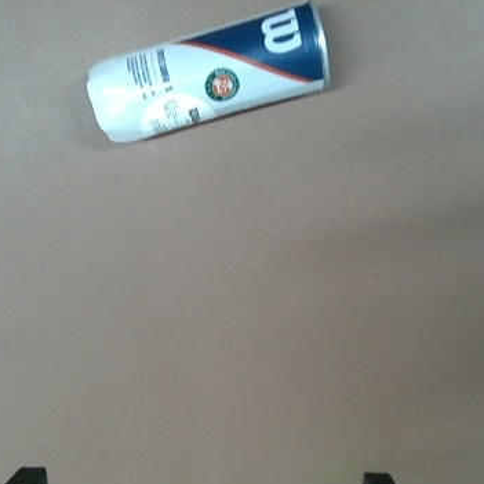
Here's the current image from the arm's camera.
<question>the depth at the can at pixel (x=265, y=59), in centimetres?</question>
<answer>It's 45.4 cm away.</answer>
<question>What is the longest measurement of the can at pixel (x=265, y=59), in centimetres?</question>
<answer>Probably 20.9 cm.</answer>
